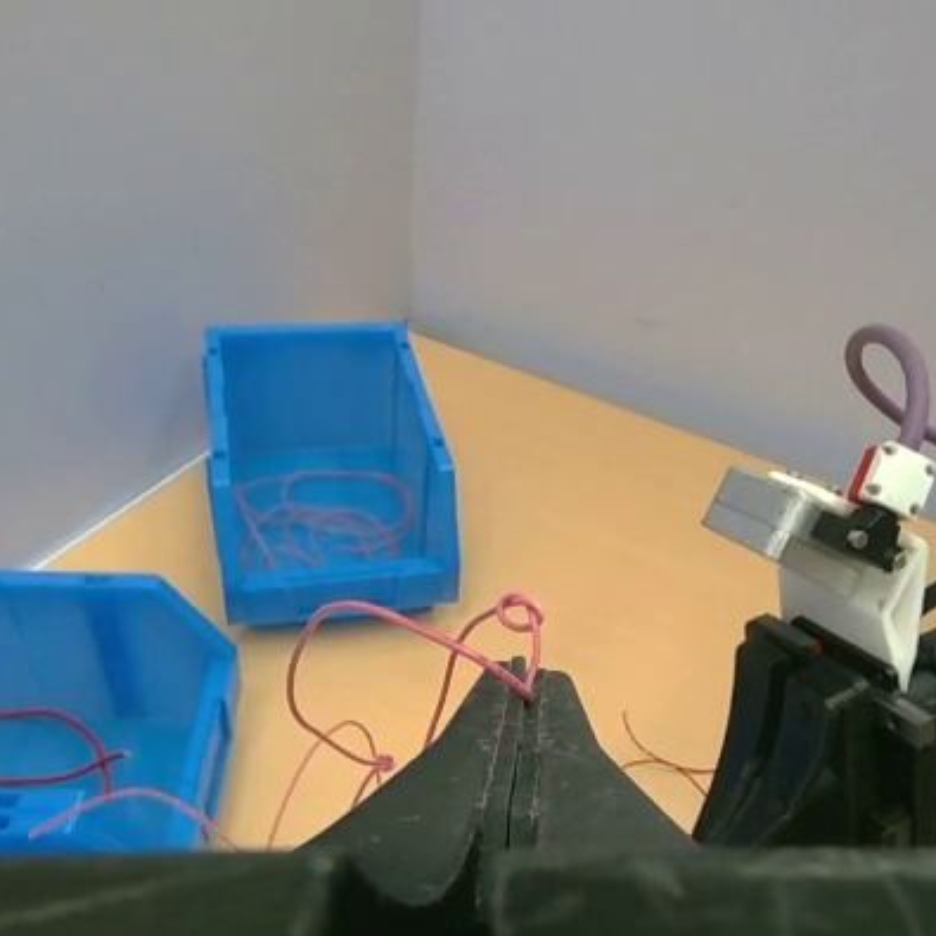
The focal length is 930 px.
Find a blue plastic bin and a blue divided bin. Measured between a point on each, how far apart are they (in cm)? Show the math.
Blue plastic bin: at (114, 652), depth ≈ 51.9 cm
Blue divided bin: at (330, 472), depth ≈ 75.8 cm
Offset in the image plane ≈ 14.3 cm
Depth offset = 75.8 − 51.9 = 23.9 cm
Distance = √(offset in the image plane² + depth offset²) = √(14.3² + 23.9²) = 27.9 cm
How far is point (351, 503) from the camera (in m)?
0.736
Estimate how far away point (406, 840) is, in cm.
8.0
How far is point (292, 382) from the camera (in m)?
0.737
